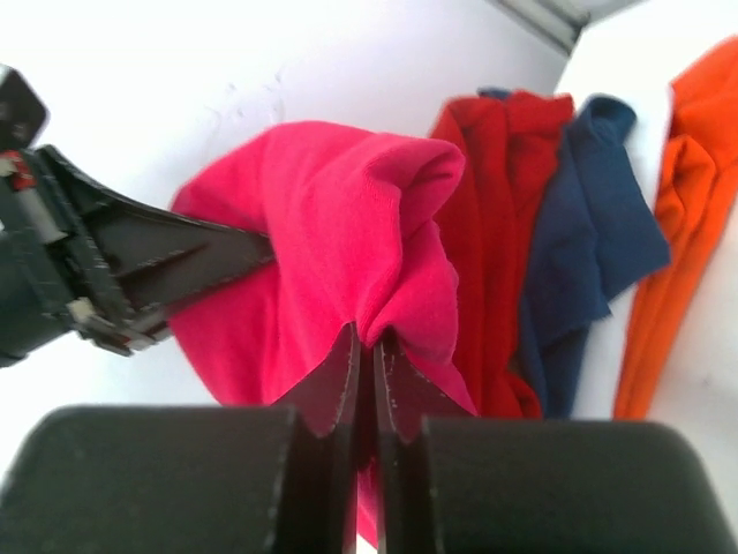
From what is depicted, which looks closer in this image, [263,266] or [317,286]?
[317,286]

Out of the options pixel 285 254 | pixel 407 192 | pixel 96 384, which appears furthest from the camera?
pixel 96 384

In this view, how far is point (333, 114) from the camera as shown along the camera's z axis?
41.3 centimetres

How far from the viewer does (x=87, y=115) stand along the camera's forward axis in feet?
1.16

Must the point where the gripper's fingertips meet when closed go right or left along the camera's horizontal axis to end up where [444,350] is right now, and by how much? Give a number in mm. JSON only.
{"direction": "right", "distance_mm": 21}

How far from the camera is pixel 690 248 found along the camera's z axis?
20.9 centimetres

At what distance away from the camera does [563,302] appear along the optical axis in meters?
0.20

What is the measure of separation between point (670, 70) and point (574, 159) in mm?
135

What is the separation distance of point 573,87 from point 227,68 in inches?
11.32

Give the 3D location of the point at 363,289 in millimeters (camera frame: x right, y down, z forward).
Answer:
(-3, 3, 126)

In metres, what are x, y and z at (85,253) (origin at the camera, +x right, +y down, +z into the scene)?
(-0.126, -0.010, 0.195)

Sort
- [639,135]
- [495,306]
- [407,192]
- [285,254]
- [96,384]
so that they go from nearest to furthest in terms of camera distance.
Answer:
[407,192]
[285,254]
[495,306]
[639,135]
[96,384]

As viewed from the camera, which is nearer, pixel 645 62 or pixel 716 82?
pixel 716 82

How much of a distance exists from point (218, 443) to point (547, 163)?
0.706ft

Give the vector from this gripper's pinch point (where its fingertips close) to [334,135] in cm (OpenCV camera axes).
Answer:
(-1.4, -7.4, 3.1)

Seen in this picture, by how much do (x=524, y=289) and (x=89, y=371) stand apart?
37.9cm

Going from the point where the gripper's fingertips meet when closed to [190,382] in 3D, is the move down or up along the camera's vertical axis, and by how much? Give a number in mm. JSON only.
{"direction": "down", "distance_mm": 82}

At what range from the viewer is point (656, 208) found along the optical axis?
21.3 centimetres

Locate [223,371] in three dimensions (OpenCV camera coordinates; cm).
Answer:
(-7.9, 4.9, 23.3)

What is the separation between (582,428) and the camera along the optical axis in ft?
0.11

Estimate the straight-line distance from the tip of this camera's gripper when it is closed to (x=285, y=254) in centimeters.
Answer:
4.4

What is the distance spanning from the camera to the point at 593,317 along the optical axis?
196mm

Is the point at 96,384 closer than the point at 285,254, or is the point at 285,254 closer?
the point at 285,254

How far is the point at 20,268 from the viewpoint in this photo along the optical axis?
0.593ft

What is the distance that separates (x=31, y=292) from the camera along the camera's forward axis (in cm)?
18.1

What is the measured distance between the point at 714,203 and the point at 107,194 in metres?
0.29

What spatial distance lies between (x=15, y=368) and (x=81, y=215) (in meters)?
0.26
